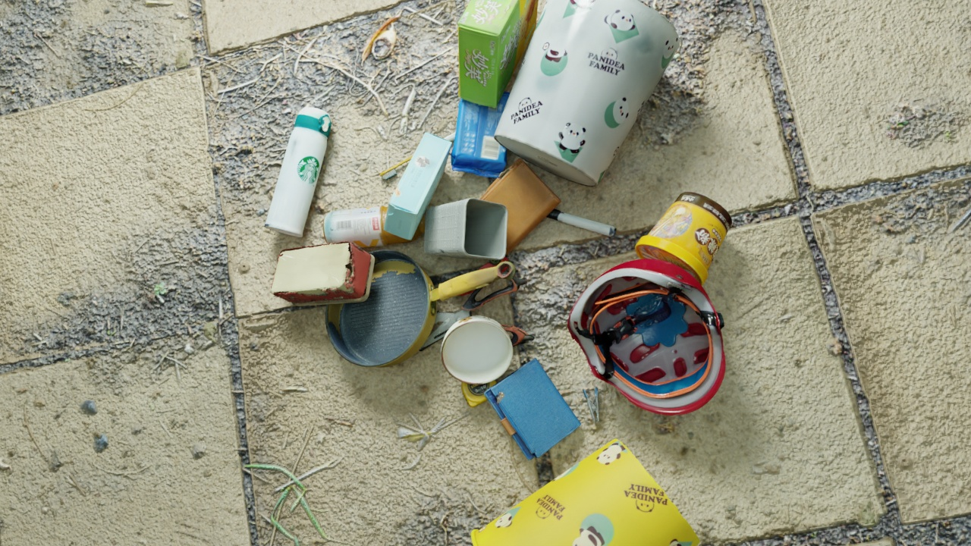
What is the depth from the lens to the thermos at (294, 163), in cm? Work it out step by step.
Edge pixels: (317, 108), (282, 233)
Actual size across the line of sight ≈ 22.8 cm
Size in the image = sqrt((317 - 282)^2 + (233 - 108)^2) = 130 px
Focal length ≈ 700 px
Depth = focal length * actual size / size in the image = 700 * 22.8 / 130 = 122.8 cm
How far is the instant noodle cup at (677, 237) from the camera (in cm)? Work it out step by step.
Edge pixels: (702, 195), (670, 263)
Actual size across the line of sight ≈ 11.7 cm
Size in the image = sqrt((702 - 670)^2 + (263 - 195)^2) = 75 px
Depth = focal length * actual size / size in the image = 700 * 11.7 / 75 = 109.2 cm
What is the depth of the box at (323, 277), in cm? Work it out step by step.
Edge pixels: (273, 279), (373, 271)
Actual size across the line of sight ≈ 16.6 cm
Size in the image = sqrt((373 - 273)^2 + (279 - 271)^2) = 100 px
Depth = focal length * actual size / size in the image = 700 * 16.6 / 100 = 116.2 cm
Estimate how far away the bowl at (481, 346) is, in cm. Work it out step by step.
Edge pixels: (441, 350), (513, 350)
Actual size across the line of sight ≈ 11.5 cm
Size in the image = 513 - 441 = 72 px
Depth = focal length * actual size / size in the image = 700 * 11.5 / 72 = 111.8 cm
